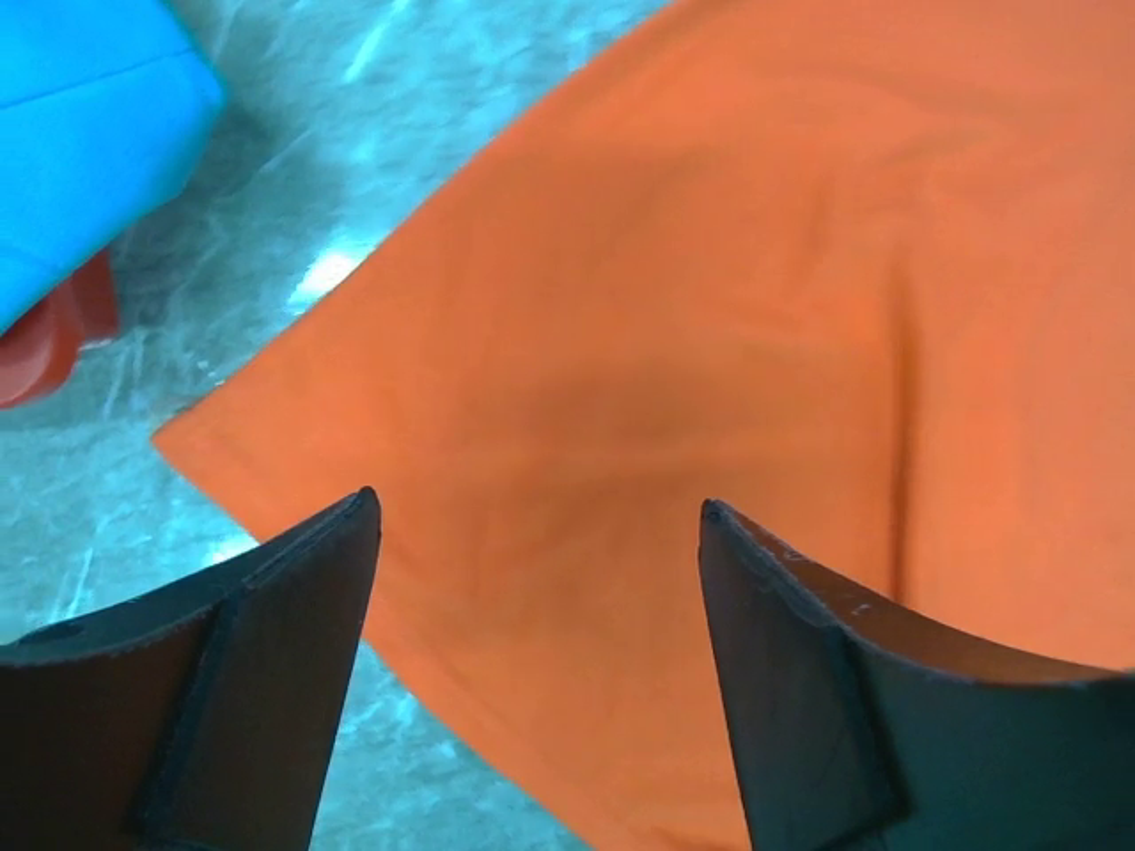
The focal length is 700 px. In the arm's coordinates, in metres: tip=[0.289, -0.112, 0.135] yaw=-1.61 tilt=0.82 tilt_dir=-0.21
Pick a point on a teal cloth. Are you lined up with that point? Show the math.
Teal cloth: pixel (89, 124)
Spot straight below the gripper: (496, 451)
Error right in the picture ≈ -0.095 m
Error up in the picture ≈ 0.083 m
Picture right, in the arm's axes = (cos(yaw), sin(yaw)) = (cos(-1.61), sin(-1.61)) = (-0.039, -0.999)
Picture up, in the arm's axes = (-sin(yaw), cos(yaw)) = (0.999, -0.039)
Move = error right × picture right + error up × picture up = -0.095 × (-0.039, -0.999) + 0.083 × (0.999, -0.039) = (0.087, 0.092) m
Goal = tip + move = (0.289, -0.112) + (0.087, 0.092) = (0.376, -0.020) m
Distance to move = √(0.087² + 0.092²) = 0.127 m
Lined up (within 0.02 m)? 0.127 ≥ 0.02, so no
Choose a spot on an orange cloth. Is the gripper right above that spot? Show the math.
Orange cloth: pixel (745, 266)
Spot straight below the gripper: (496, 451)
Error right in the picture ≈ 0.099 m
Error up in the picture ≈ 0.073 m
Picture right, in the arm's axes = (cos(yaw), sin(yaw)) = (cos(-1.61), sin(-1.61)) = (-0.039, -0.999)
Picture up, in the arm's axes = (-sin(yaw), cos(yaw)) = (0.999, -0.039)
Move = error right × picture right + error up × picture up = 0.099 × (-0.039, -0.999) + 0.073 × (0.999, -0.039) = (0.069, -0.102) m
Goal = tip + move = (0.289, -0.112) + (0.069, -0.102) = (0.358, -0.214) m
Distance to move = √(0.069² + (-0.102)²) = 0.123 m
Lined up (within 0.02 m)? 0.123 ≥ 0.02, so no
